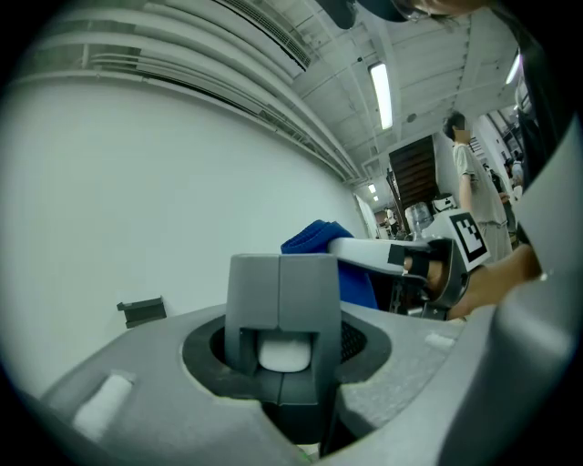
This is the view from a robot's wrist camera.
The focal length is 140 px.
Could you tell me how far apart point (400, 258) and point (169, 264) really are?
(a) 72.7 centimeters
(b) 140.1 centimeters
a
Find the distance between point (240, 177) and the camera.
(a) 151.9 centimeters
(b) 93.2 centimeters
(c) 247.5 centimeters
b
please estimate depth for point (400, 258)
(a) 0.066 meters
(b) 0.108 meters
b
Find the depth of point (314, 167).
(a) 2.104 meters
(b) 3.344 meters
a
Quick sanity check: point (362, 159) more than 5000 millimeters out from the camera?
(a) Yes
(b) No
b
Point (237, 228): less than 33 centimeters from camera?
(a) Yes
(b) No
b
